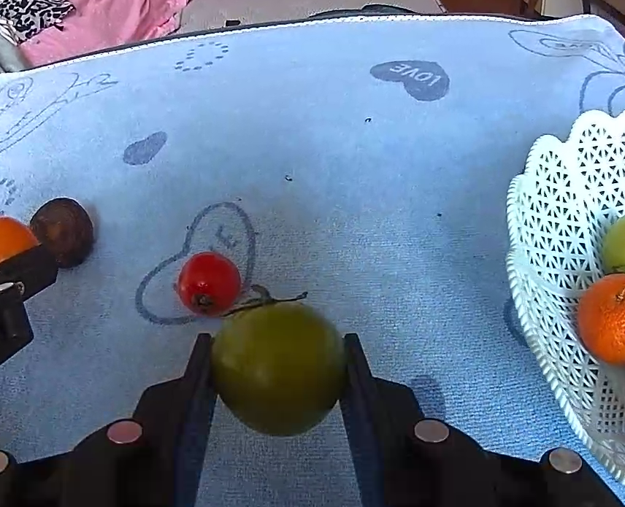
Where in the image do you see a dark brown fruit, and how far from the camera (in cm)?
[63, 231], 22.2 cm

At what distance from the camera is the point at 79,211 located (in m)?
0.231

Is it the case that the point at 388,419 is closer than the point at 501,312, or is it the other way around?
the point at 388,419

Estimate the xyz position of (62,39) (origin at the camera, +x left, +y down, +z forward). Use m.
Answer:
(0.668, -0.581, 0.978)

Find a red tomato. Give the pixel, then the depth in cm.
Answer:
(208, 281), 19.2 cm

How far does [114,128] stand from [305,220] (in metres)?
0.191

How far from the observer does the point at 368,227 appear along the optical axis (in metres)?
0.234

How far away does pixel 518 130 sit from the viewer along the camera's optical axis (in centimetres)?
27.9

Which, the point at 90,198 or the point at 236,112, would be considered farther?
the point at 236,112

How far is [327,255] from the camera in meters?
0.224

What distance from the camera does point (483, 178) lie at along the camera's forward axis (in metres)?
0.252

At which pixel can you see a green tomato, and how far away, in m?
(277,368), 0.099 m

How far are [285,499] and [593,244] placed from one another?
0.186m

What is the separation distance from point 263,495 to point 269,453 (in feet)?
0.057

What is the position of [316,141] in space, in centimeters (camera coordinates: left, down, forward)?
(-0.3, -7.4, 28.9)

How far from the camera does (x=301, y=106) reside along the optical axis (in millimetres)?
321

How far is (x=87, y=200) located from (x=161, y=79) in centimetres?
17.0

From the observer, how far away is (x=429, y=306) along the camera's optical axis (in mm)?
200

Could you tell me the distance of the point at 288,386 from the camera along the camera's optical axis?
0.098 m

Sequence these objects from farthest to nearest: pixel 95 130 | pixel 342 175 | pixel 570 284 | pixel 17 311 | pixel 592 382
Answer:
1. pixel 95 130
2. pixel 342 175
3. pixel 570 284
4. pixel 592 382
5. pixel 17 311
